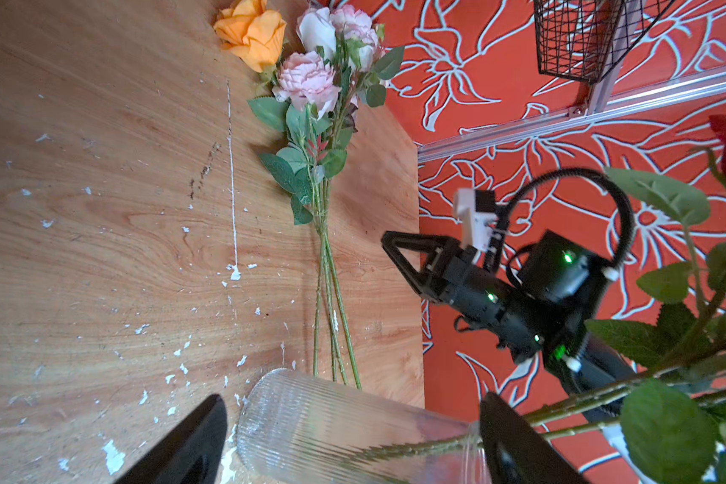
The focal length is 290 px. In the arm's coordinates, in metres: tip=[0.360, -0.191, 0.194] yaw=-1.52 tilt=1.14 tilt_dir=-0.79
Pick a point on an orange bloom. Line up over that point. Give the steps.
Orange bloom: pixel (249, 27)
Going straight down, the gripper lands at: (112, 358)
Error right in the picture ≈ 0.052 m
Error up in the picture ≈ 0.261 m
Picture right, in the arm's axes = (cos(yaw), sin(yaw)) = (cos(-1.52), sin(-1.52)) = (0.051, -0.999)
Picture up, in the arm's axes = (-sin(yaw), cos(yaw)) = (0.999, 0.051)
Move = error right * picture right + error up * picture up = 0.052 * (0.051, -0.999) + 0.261 * (0.999, 0.051) = (0.263, -0.039) m
Goal = tip + move = (0.360, -0.191) + (0.263, -0.039) = (0.623, -0.230) m
Length of the move = sqrt(0.263^2 + (-0.039)^2) = 0.266 m
Lined up before moving (within 0.02 m)? 0.266 >= 0.02, so no
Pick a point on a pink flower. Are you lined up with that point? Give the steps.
Pink flower: pixel (306, 75)
Going straight down, the gripper lands at: (112, 358)
Error right in the picture ≈ 0.107 m
Error up in the picture ≈ 0.245 m
Picture right, in the arm's axes = (cos(yaw), sin(yaw)) = (cos(-1.52), sin(-1.52)) = (0.051, -0.999)
Picture up, in the arm's axes = (-sin(yaw), cos(yaw)) = (0.999, 0.051)
Move = error right * picture right + error up * picture up = 0.107 * (0.051, -0.999) + 0.245 * (0.999, 0.051) = (0.250, -0.094) m
Goal = tip + move = (0.360, -0.191) + (0.250, -0.094) = (0.610, -0.285) m
Length of the move = sqrt(0.250^2 + (-0.094)^2) = 0.267 m
Lined up (within 0.02 m)? 0.267 >= 0.02, so no
